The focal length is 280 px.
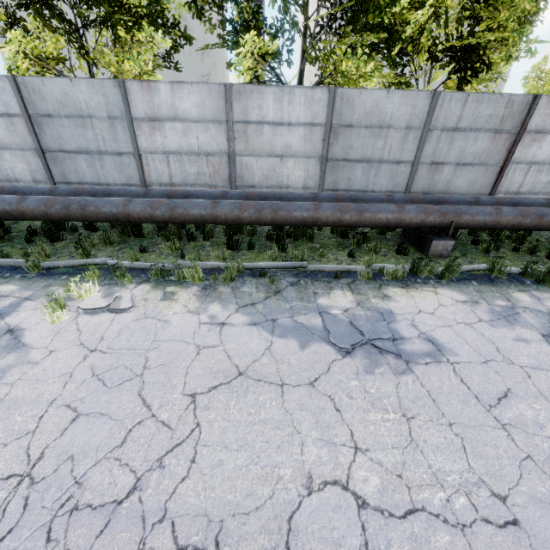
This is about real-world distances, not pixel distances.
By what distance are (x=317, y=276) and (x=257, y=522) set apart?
14.7ft

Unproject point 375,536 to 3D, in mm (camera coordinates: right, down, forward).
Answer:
(906, 2347, 2467)

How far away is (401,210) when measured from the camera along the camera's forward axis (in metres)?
6.54

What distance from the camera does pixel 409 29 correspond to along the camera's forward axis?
8.69m

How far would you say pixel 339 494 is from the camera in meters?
2.73

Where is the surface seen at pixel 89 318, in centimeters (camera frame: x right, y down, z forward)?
(-324, 76, 481)

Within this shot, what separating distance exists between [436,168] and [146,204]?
28.6 feet

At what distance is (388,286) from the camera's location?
5.95 m

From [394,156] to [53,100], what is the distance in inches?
397

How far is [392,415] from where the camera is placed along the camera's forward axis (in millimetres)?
3447

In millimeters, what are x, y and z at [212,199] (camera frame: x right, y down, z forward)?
(-1630, -1967, 7195)

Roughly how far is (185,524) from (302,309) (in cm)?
341

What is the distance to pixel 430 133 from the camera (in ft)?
27.0

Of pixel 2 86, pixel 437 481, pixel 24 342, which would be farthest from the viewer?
pixel 2 86

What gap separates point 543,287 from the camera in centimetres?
609

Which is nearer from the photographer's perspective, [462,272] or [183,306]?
[183,306]

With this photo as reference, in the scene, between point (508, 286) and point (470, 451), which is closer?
point (470, 451)

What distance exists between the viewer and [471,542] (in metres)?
2.45

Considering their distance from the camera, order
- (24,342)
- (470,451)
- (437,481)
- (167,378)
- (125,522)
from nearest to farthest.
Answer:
(125,522)
(437,481)
(470,451)
(167,378)
(24,342)

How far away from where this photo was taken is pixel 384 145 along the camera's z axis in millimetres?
8406

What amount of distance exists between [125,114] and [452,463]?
410 inches

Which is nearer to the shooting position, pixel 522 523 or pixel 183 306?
pixel 522 523

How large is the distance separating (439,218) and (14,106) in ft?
38.9
